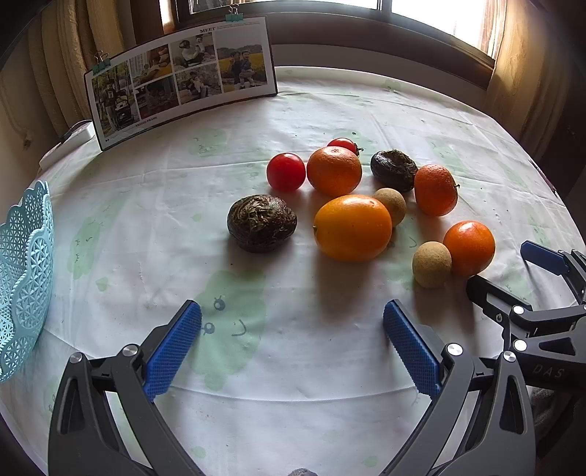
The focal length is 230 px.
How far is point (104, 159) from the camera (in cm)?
22.4
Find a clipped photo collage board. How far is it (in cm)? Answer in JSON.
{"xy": [181, 79], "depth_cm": 23.3}
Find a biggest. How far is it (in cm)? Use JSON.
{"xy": [352, 228], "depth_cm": 11.0}
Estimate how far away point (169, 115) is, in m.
0.258
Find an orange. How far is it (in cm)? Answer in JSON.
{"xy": [470, 248], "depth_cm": 10.2}
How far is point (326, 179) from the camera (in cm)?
14.6
